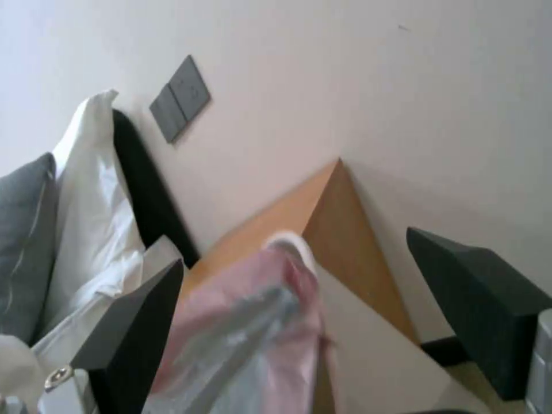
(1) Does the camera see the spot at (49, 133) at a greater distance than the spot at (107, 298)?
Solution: yep
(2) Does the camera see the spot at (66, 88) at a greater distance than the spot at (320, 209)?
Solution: yep
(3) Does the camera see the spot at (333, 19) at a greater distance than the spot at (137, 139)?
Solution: nope
